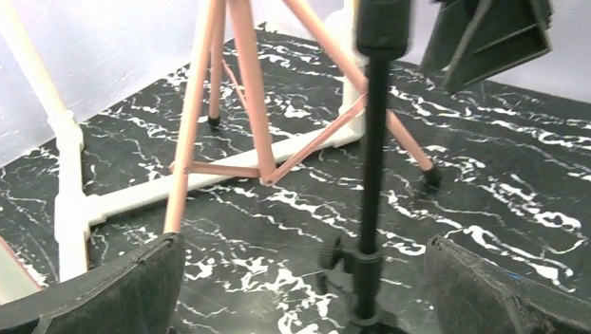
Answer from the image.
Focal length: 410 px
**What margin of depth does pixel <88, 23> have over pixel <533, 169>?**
~6.2 inches

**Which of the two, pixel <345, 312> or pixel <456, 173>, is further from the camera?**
pixel <456, 173>

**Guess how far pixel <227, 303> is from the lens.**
~15.4 inches

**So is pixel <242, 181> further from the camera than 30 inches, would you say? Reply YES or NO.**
NO

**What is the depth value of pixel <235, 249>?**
~17.4 inches

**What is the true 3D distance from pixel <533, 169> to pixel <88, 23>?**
~26.5 inches

